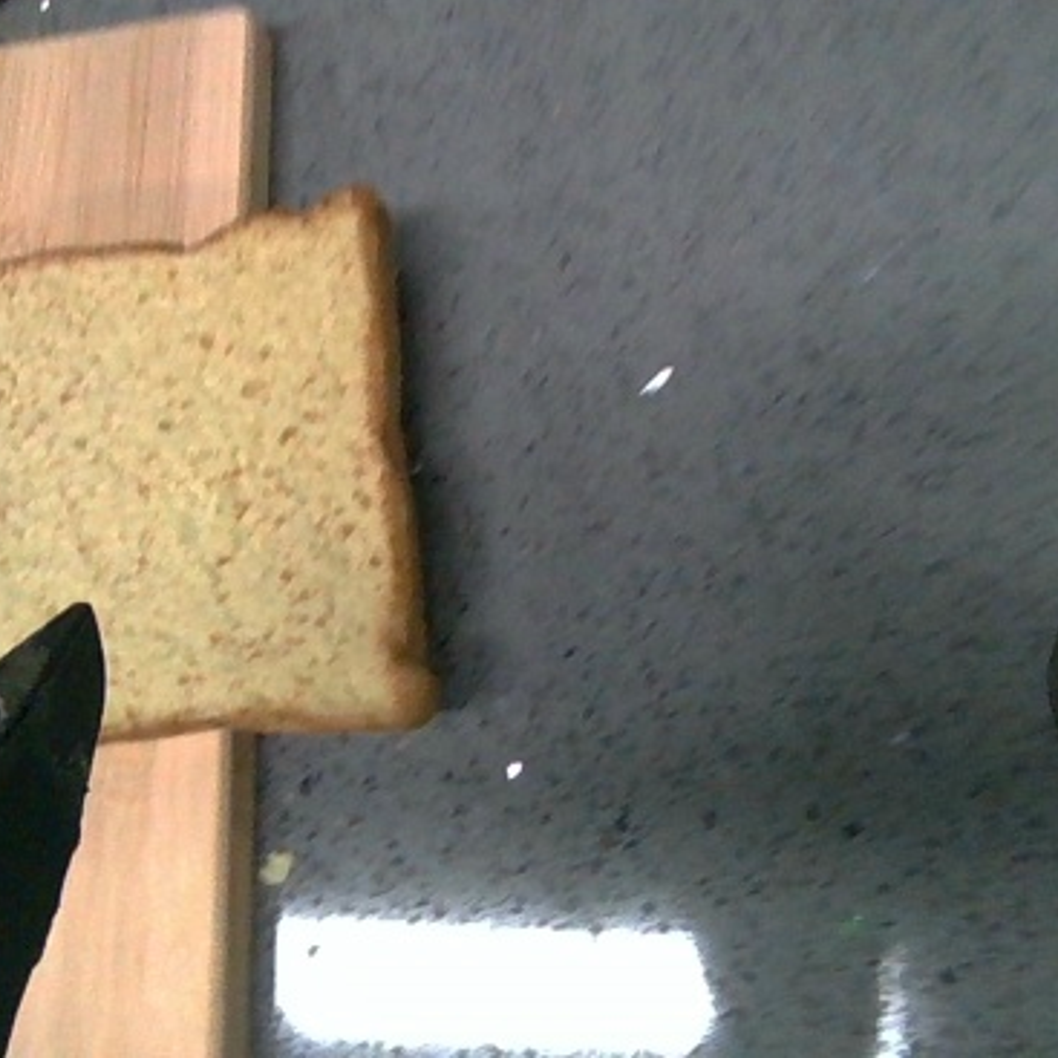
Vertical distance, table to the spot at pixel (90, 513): 1.2 in
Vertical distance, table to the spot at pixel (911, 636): 0.0 in
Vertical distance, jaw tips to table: 5.9 in
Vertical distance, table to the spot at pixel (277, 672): 1.3 in
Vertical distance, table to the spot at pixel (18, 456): 1.2 in
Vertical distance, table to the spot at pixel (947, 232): 0.0 in
